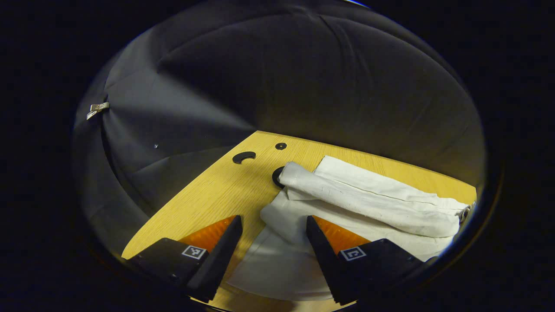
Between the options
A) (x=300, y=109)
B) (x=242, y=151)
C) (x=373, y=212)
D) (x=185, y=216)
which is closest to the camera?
(x=373, y=212)

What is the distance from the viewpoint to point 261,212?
0.153 meters

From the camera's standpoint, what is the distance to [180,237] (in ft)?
0.365

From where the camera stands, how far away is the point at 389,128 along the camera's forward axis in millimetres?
178

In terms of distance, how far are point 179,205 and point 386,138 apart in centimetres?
36.6

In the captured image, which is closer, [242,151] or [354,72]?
[354,72]

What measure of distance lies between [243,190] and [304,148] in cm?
15.0

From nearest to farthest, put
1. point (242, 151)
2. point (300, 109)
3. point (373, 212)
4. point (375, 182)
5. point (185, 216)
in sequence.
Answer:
1. point (373, 212)
2. point (185, 216)
3. point (375, 182)
4. point (300, 109)
5. point (242, 151)

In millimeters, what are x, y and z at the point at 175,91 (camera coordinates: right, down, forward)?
(-239, -179, 225)

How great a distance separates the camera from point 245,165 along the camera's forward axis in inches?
9.14

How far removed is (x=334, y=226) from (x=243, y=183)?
0.456ft

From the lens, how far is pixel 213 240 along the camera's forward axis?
3.39 inches

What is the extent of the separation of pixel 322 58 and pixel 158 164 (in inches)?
20.00

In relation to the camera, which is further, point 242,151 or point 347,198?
point 242,151

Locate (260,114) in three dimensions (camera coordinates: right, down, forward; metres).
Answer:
(-0.033, -0.103, 0.269)

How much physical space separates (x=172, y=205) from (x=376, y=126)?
358mm

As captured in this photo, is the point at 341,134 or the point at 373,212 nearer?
the point at 373,212

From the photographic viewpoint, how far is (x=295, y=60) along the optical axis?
0.481 ft

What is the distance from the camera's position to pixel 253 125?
0.310 m

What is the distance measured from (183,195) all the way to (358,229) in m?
0.245

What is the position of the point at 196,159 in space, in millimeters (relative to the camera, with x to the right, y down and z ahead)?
(-228, 4, 347)

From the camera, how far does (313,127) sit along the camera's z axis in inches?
9.97

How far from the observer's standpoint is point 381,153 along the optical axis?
233 mm
